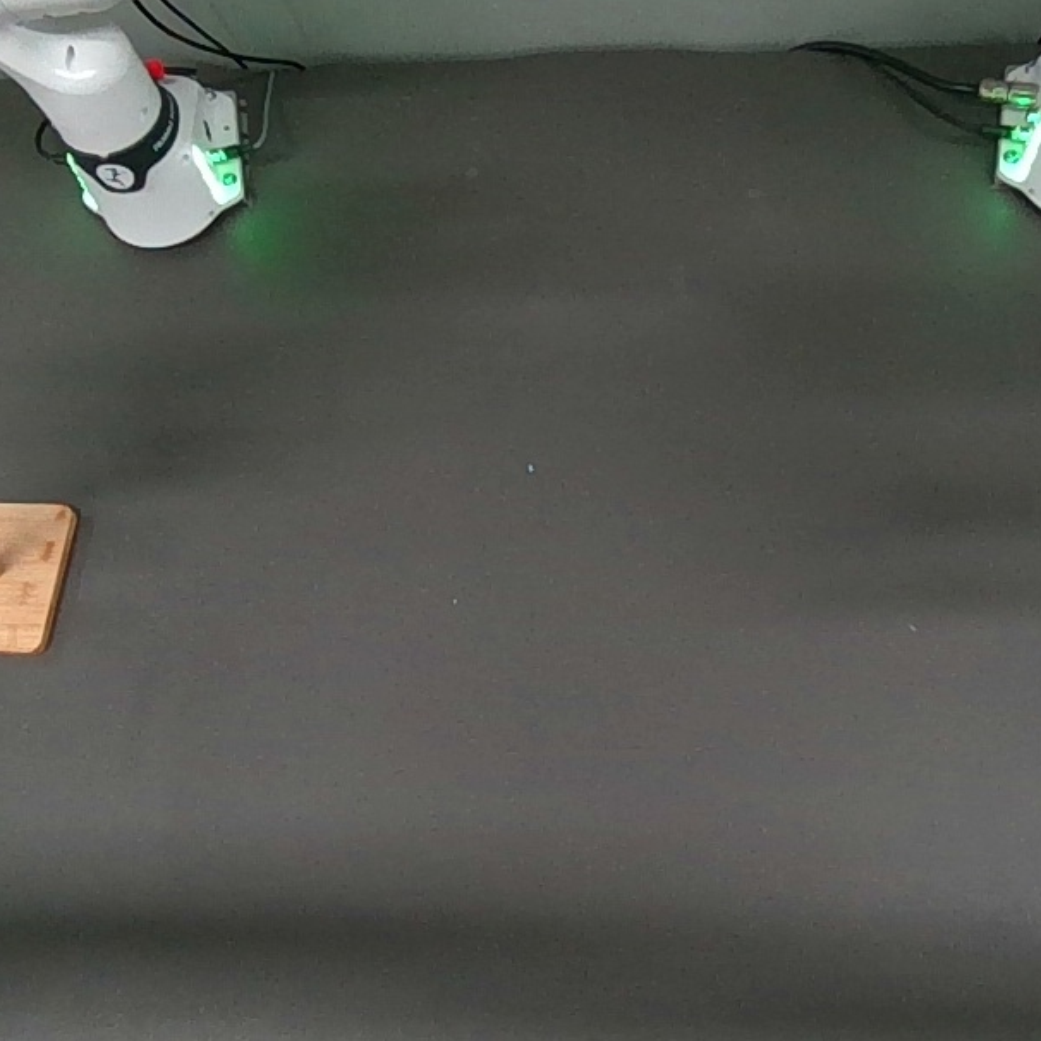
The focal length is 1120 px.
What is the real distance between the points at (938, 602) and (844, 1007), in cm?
38.5
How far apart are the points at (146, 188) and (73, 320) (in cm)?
17.2
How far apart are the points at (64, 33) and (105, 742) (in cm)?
66.6
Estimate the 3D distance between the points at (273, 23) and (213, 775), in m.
0.880
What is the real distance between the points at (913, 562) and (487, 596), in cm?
42.0
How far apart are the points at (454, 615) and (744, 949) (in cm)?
41.2
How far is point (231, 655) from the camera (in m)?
1.094
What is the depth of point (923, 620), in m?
1.077
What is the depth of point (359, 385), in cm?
119.7
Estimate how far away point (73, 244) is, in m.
1.273
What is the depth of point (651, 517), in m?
1.130
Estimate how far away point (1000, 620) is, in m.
1.072
